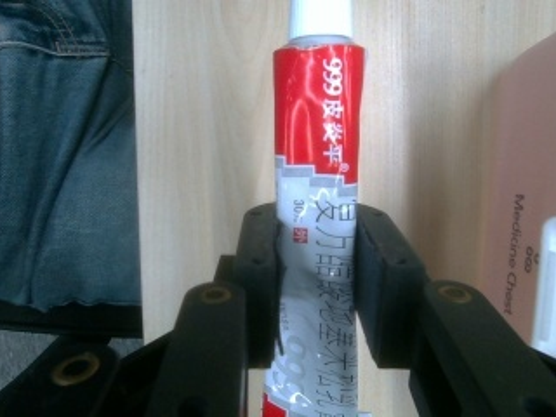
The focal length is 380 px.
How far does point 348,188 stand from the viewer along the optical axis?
0.088m

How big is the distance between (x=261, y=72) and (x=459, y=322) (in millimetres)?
177

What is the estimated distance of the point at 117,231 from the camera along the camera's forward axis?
0.881 feet

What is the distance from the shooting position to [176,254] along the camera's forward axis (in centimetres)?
21.7

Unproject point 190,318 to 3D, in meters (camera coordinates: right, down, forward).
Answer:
(-0.014, 0.018, 0.061)

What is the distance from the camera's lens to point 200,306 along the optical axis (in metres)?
0.064

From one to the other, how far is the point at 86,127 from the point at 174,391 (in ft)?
0.881

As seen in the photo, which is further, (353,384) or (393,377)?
(393,377)

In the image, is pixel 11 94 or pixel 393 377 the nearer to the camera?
pixel 393 377

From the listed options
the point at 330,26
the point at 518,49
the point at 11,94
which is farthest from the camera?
the point at 11,94

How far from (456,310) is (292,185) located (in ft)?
0.141

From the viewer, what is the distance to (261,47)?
20.5 cm

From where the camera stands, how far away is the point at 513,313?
0.565ft

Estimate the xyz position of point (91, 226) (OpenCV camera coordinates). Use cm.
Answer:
(-13.3, 1.3, 26.8)

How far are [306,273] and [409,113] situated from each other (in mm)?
150

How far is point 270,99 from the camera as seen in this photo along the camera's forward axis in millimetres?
208

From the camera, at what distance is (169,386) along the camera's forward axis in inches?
1.86

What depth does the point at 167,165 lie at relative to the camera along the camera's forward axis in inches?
8.36

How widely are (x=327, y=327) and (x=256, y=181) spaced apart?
0.135m

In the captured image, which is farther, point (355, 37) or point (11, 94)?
point (11, 94)

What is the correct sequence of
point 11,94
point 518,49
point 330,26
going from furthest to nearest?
point 11,94
point 518,49
point 330,26

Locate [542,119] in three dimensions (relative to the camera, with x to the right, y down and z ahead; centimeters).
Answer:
(11.0, -3.7, 15.5)

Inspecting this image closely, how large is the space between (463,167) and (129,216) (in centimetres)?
21.7
